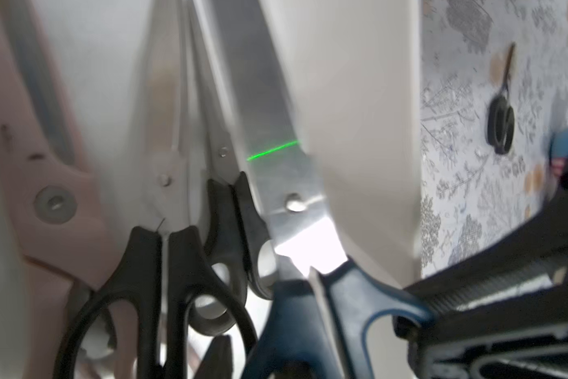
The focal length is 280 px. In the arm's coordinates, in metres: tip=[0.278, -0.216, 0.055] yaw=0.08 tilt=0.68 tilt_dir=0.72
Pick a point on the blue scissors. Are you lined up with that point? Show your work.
Blue scissors: at (297, 324)
Going straight down, the gripper lands at: (201, 297)
Gap right in the image ≈ -0.003 m
Gap up in the image ≈ 0.020 m, ignoring height (the point only appears below the landing spot because of the viewpoint)
Image right, in the arm's axes = (cos(yaw), sin(yaw)) = (cos(0.08), sin(0.08)) = (0.997, 0.080)
Image up, in the arm's axes = (-sin(yaw), cos(yaw)) = (-0.080, 0.997)
Move = gap right × image right + gap up × image up = -0.003 × (0.997, 0.080) + 0.020 × (-0.080, 0.997) = (-0.005, 0.020) m
New position = tip + move = (0.278, -0.216) + (-0.005, 0.020) = (0.273, -0.196) m
Distance to move = √((-0.005)² + 0.020²) = 0.021 m
Lined up (within 0.02 m)? 0.021 ≥ 0.02, so no
